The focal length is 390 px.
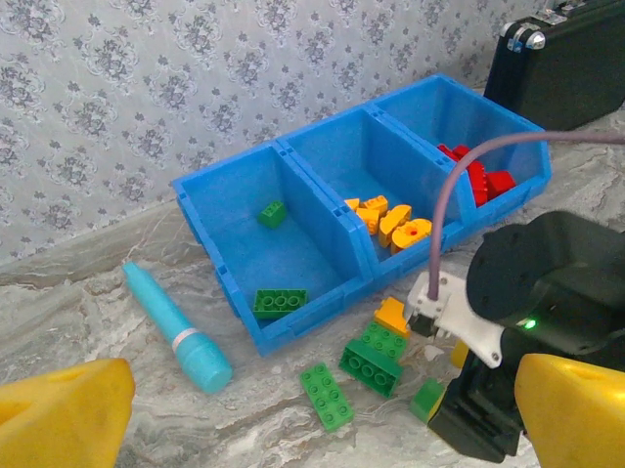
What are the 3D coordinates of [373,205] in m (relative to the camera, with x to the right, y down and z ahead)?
(0.087, -0.041, 0.550)

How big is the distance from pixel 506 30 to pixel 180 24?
425 mm

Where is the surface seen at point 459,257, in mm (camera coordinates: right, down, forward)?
(199, 32, 518)

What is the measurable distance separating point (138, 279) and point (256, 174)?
212mm

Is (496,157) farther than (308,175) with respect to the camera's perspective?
Yes

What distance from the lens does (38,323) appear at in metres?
0.51

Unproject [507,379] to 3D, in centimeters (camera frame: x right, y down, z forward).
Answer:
(13.8, 10.3, 26.8)

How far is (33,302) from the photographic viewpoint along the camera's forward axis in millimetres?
530

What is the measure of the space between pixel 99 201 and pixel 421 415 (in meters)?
0.55

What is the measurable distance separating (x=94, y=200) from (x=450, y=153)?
0.56 m

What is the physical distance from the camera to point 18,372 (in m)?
0.46

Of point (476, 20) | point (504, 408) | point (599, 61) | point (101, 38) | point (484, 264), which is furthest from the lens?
point (476, 20)

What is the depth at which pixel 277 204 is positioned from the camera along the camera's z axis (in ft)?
1.86

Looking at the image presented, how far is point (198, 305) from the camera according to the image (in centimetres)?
50.5

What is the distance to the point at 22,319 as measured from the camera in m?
0.52

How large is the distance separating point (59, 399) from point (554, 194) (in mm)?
662

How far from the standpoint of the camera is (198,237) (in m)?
0.49

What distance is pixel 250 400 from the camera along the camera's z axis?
1.377 feet

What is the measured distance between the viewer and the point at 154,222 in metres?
0.61

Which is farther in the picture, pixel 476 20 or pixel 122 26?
pixel 476 20

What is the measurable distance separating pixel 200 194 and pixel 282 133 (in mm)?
226

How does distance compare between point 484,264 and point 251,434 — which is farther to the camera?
point 251,434

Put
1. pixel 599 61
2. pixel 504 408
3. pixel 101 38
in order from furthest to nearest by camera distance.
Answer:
pixel 599 61 > pixel 101 38 > pixel 504 408
